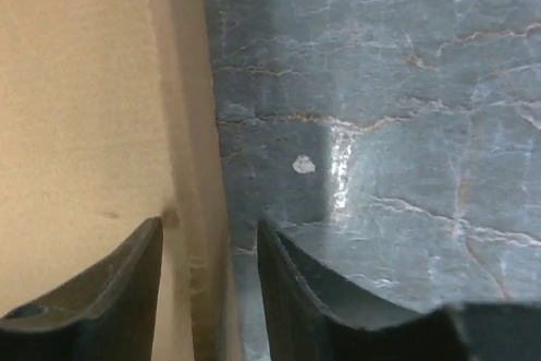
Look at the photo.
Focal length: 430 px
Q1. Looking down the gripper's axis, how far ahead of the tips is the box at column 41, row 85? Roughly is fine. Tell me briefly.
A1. I'd say 40 mm.

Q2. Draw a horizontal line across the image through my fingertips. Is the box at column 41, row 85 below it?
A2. No.

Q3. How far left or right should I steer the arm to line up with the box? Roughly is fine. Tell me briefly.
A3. From here, 60 mm to the left.

